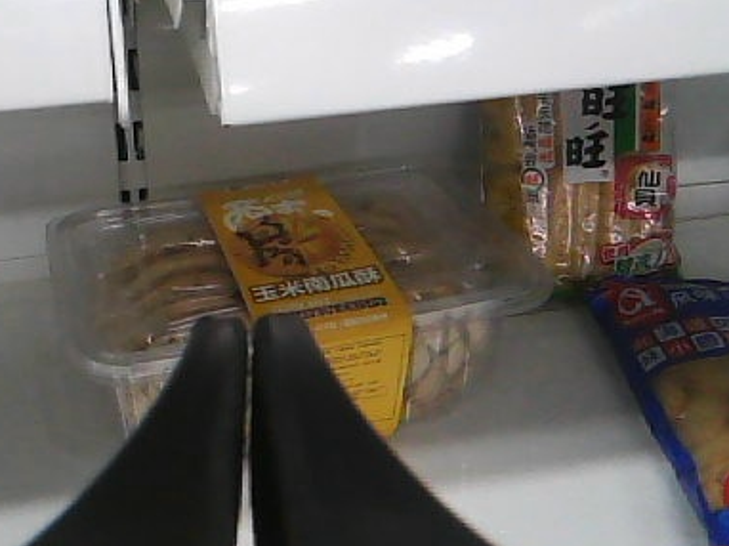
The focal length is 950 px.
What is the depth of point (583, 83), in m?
0.209
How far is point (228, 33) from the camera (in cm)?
19.5
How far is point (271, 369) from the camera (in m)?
0.100
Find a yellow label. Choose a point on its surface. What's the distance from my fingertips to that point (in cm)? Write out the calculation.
Where the fingertips would meet: pixel (247, 386), depth ≈ 12.0 cm
Yellow label: pixel (296, 254), depth ≈ 47.8 cm
Forward = object depth - fingertip depth = 47.8 - 12.0 = 35.8 cm
Right of the fingertips ≈ 2.5 cm
Down from the fingertips ≈ 2.3 cm
Straight-line distance = √(forward² + right² + down²) = √(35.8² + 2.5² + 2.3²) = 36.0 cm
